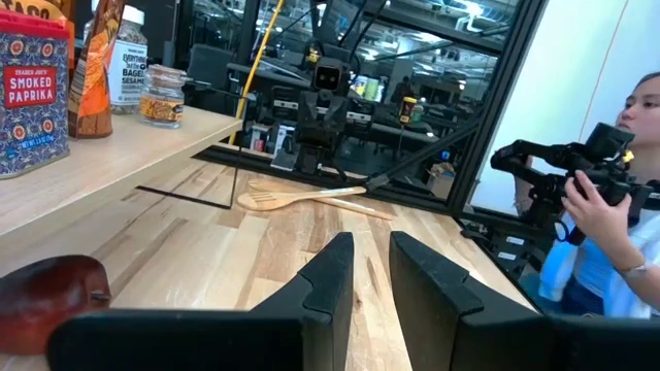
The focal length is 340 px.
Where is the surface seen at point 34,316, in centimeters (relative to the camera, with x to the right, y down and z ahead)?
(-19.8, 8.5, 21.9)

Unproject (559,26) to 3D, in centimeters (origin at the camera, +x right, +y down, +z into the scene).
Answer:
(190.6, -137.3, 277.5)

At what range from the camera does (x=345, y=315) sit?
7.8 cm

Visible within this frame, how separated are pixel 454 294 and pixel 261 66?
123.6 cm

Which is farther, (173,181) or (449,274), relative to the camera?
(173,181)

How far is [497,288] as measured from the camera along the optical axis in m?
0.522

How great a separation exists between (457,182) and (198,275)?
635 mm

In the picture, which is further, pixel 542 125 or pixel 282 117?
pixel 542 125

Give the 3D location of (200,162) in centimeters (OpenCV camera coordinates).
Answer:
(-28.6, -5.9, 71.9)

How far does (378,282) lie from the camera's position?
450mm

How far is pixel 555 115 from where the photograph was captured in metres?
2.903

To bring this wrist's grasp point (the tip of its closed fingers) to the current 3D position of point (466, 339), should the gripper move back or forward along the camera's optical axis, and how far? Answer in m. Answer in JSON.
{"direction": "back", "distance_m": 0.056}

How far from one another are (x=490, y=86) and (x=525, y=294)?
18.32 inches

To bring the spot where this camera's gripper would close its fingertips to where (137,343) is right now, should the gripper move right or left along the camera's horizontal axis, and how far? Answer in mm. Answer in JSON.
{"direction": "left", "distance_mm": 31}

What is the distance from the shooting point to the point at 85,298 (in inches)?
9.45

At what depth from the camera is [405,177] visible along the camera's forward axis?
92.0 cm

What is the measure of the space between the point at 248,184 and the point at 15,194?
494mm

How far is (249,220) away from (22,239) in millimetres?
380

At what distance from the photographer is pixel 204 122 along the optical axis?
1.394 ft

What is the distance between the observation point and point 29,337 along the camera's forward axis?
0.219 m

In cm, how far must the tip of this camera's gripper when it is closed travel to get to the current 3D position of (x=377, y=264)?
40.4

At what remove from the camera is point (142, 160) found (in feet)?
0.828

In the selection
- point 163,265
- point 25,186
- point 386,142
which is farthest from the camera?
point 386,142

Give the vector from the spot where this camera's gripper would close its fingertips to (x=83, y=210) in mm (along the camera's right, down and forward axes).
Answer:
(-148, -7, 73)

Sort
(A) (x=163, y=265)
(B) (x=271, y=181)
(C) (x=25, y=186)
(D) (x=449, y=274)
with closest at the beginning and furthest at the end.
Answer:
1. (D) (x=449, y=274)
2. (C) (x=25, y=186)
3. (A) (x=163, y=265)
4. (B) (x=271, y=181)

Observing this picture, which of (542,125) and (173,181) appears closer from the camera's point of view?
(173,181)

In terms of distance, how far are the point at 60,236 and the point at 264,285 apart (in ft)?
0.780
